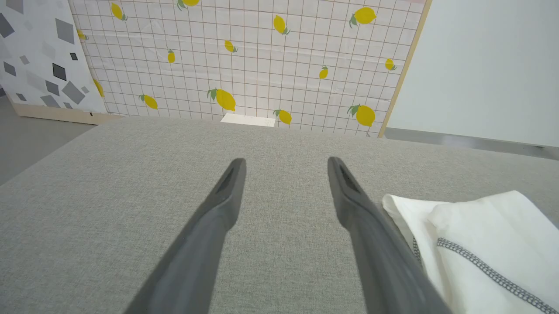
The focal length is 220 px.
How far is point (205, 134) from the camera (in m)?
0.381
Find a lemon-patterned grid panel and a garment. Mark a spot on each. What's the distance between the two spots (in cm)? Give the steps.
Lemon-patterned grid panel: pixel (262, 61), depth ≈ 82.3 cm
Garment: pixel (480, 248), depth ≈ 20.7 cm
Difference across the image ≈ 51.6 cm
Depth difference = 82.3 - 20.7 = 61.6 cm
Distance = sqrt(difference across the image^2 + depth difference^2) = sqrt(51.6^2 + 61.6^2) = 80.4 cm
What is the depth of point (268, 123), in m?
0.911
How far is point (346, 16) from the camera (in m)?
0.719
